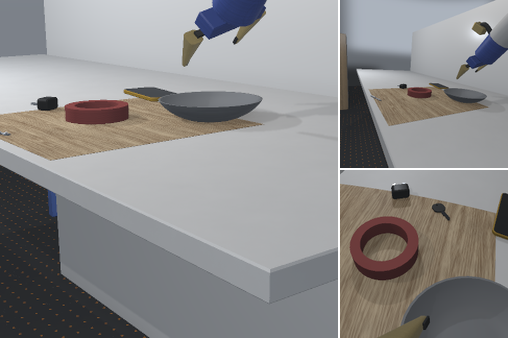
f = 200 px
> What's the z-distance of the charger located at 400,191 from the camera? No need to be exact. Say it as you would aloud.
Forty centimetres.
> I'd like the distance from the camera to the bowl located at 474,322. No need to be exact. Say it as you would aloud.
Twenty-six centimetres.
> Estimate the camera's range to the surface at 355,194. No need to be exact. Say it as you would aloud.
Forty-two centimetres.
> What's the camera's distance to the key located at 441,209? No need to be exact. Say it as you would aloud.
Thirty-nine centimetres.
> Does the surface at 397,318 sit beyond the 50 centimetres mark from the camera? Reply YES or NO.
NO.
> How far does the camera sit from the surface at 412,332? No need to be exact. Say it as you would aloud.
Thirteen centimetres.
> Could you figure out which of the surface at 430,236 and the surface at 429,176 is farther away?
The surface at 429,176.
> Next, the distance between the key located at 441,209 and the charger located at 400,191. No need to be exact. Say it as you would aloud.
Nine centimetres.
